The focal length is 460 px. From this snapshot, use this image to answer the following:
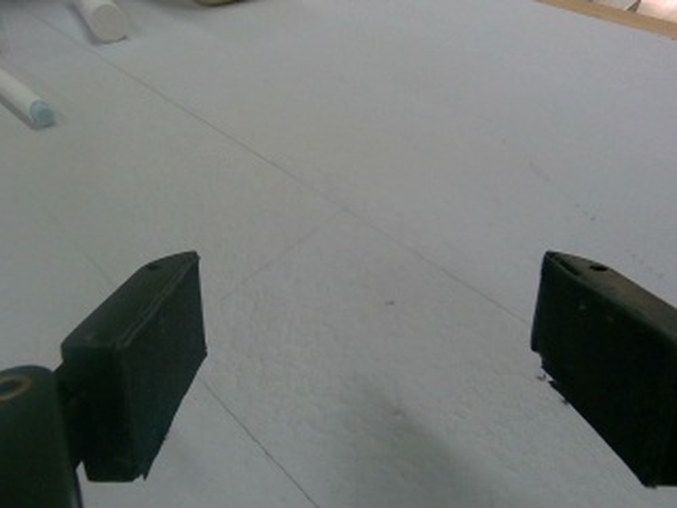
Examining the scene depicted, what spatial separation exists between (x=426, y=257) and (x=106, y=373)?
139 millimetres

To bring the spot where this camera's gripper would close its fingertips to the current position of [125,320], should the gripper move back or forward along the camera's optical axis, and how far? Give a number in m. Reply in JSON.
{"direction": "back", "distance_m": 0.044}

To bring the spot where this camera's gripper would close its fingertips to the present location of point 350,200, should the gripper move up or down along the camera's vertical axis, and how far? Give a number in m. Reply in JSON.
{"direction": "up", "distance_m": 0.031}

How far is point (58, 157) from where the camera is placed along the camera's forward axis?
0.735 ft

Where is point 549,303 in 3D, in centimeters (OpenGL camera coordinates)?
(4.3, -1.0, -9.4)

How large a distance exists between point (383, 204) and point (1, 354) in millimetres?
154

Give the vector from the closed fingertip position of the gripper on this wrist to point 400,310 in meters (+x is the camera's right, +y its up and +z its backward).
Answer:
(0.016, -0.014, -0.053)

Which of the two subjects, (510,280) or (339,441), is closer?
(339,441)

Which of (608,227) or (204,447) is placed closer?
(204,447)

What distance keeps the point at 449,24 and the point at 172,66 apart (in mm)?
202

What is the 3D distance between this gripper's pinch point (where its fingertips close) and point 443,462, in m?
0.06

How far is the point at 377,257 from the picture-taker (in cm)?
18.3

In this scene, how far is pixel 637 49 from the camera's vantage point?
317mm

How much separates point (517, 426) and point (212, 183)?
0.16 m

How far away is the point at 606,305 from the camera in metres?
0.08

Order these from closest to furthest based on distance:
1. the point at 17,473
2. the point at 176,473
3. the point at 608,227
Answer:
the point at 17,473 < the point at 176,473 < the point at 608,227

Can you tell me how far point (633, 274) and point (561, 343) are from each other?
0.374ft

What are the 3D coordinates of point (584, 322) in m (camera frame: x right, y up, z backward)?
(0.045, -0.012, -0.084)

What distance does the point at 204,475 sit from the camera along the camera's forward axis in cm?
12.6

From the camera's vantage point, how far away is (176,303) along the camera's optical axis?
8.2 centimetres

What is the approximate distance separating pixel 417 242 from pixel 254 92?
0.15 meters

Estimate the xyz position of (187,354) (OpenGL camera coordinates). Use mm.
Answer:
(-29, -19, -87)

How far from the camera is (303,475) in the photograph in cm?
12.7

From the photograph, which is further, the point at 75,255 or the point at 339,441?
the point at 75,255

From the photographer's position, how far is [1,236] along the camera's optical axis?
0.613 feet

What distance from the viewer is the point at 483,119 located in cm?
25.4

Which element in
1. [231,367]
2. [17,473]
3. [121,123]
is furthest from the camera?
[121,123]
